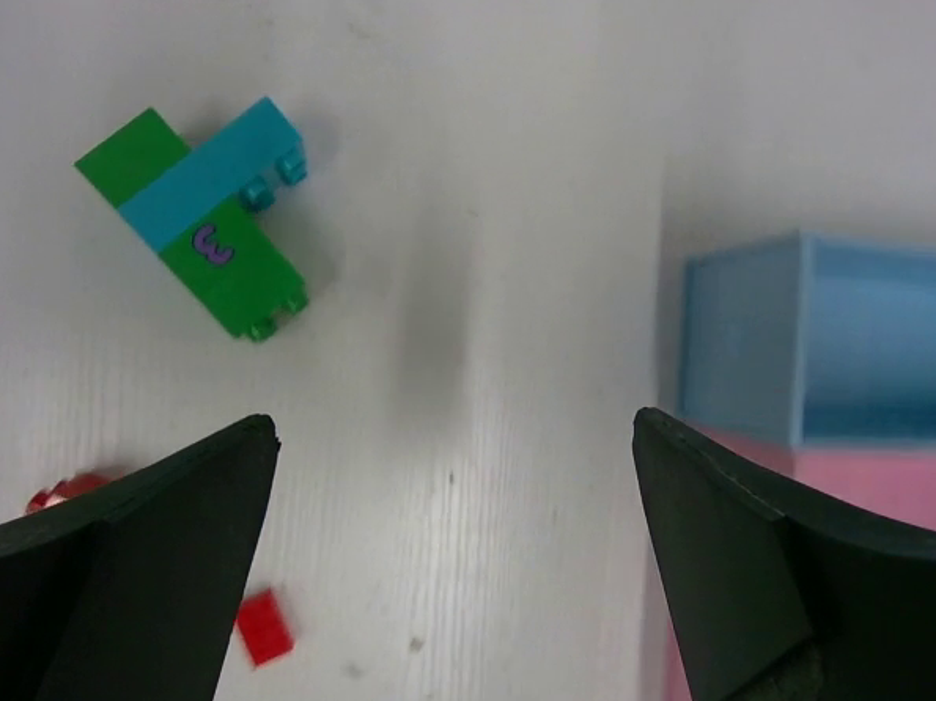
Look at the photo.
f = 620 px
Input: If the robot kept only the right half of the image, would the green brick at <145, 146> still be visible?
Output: No.
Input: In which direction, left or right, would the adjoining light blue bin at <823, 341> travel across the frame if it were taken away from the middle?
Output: Right.
